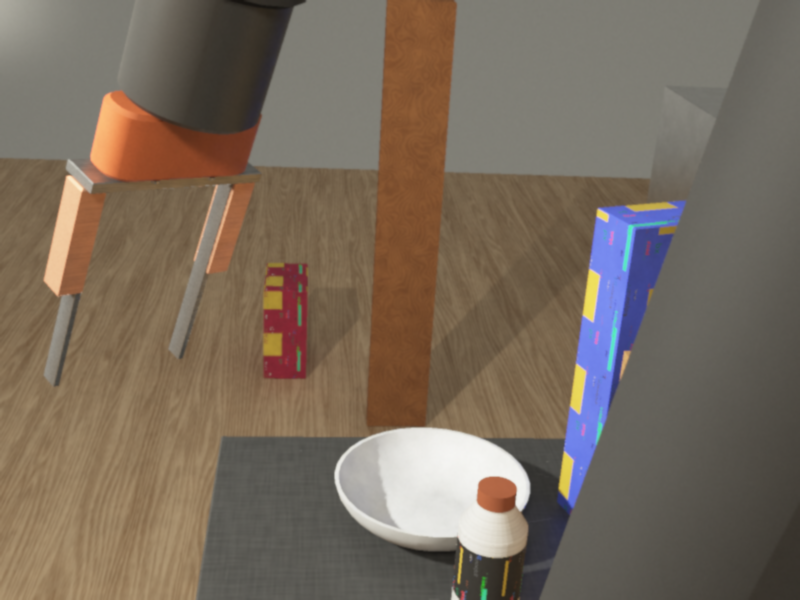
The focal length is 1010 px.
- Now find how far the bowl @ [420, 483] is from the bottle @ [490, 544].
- About 20.3 centimeters
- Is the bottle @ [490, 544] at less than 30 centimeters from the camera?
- No
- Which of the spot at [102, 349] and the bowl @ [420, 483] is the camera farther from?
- The spot at [102, 349]
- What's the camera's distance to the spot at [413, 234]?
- About 264.7 centimeters
